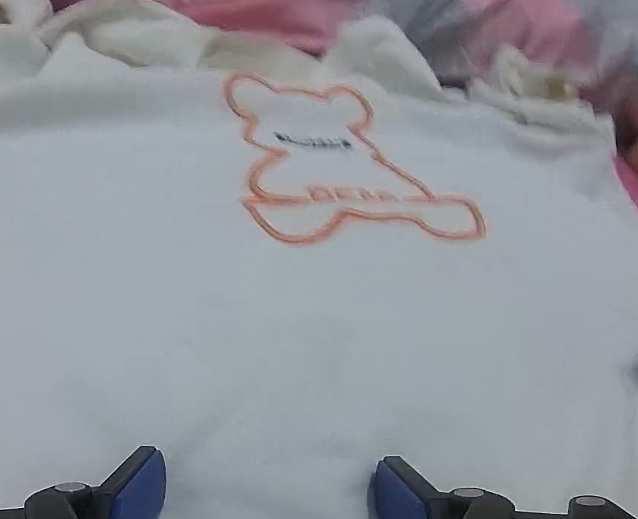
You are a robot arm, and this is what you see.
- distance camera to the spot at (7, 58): 28.6 cm
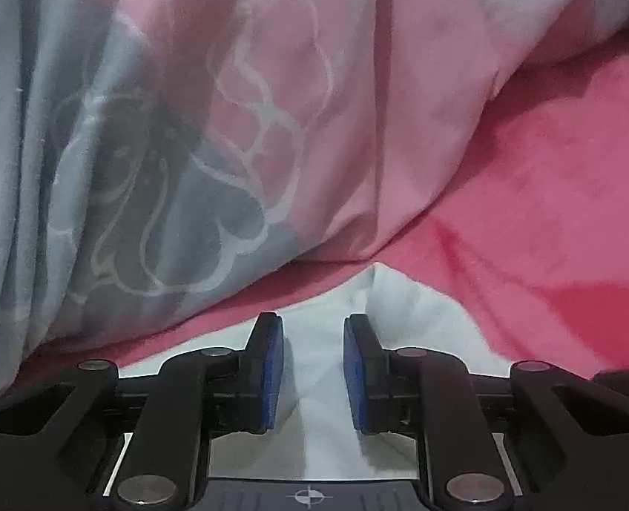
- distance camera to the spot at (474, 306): 17.4 cm
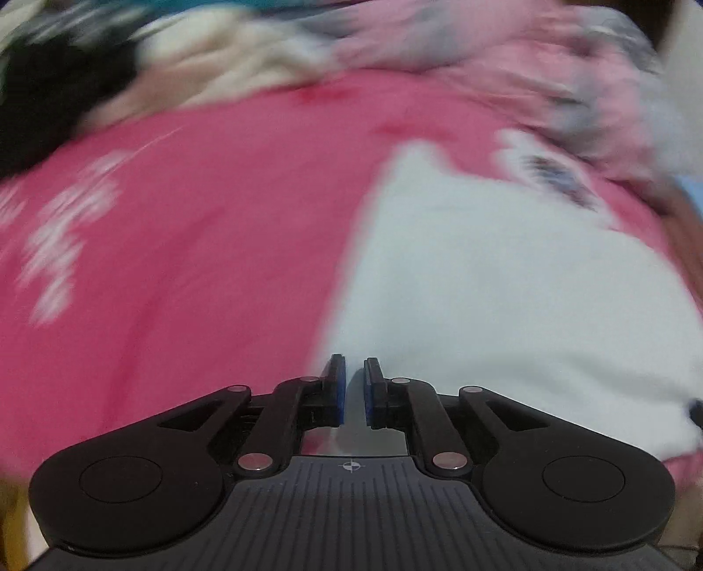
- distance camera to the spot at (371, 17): 45.3 cm
